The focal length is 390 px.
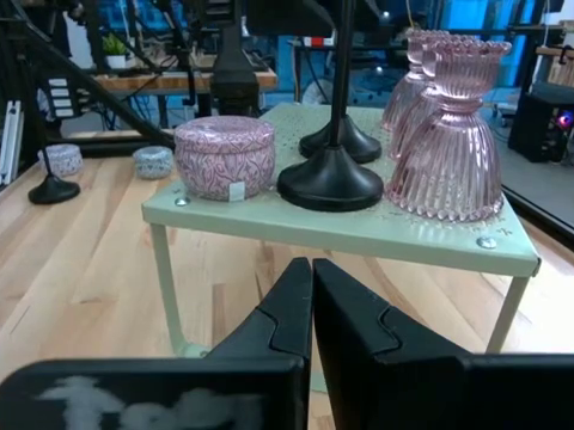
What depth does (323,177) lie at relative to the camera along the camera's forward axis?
232 mm

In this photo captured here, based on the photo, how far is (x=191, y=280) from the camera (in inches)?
15.43

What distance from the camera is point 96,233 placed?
1.538 ft

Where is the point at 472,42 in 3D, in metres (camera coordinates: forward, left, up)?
(0.202, -0.096, 0.089)

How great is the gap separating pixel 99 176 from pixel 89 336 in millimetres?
381

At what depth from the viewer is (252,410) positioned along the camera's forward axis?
36mm

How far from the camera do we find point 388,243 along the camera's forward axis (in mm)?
201

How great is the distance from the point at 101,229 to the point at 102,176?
7.53 inches

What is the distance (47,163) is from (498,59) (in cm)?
59.6

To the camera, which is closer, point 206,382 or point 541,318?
point 206,382

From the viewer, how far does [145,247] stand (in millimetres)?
443

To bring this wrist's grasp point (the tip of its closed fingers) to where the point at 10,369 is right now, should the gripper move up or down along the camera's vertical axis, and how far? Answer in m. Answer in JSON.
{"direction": "down", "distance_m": 0.098}

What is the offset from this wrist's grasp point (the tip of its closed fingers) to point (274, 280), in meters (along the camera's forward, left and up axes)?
(0.285, 0.022, -0.047)

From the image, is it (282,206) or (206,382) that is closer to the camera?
(206,382)

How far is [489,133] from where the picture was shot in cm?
22.3

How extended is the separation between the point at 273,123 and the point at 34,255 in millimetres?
301

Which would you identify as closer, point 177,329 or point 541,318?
point 177,329

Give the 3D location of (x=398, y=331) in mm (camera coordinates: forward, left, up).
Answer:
(67, -19, -20)

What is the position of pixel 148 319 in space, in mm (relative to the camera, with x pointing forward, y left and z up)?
(340, 121, -91)

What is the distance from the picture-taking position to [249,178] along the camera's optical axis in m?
0.23

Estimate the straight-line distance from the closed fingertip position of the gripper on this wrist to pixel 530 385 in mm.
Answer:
74

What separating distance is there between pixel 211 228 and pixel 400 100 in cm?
18.2

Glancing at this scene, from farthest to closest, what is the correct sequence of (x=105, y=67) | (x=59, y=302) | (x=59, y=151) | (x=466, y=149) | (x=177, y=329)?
(x=105, y=67), (x=59, y=151), (x=59, y=302), (x=177, y=329), (x=466, y=149)

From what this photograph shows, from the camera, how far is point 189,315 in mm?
345

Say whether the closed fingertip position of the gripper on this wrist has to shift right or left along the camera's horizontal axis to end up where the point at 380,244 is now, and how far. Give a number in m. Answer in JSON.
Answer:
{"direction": "right", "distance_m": 0.039}

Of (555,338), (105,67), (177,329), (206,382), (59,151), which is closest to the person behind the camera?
(206,382)

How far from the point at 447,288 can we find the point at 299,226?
9.31 inches
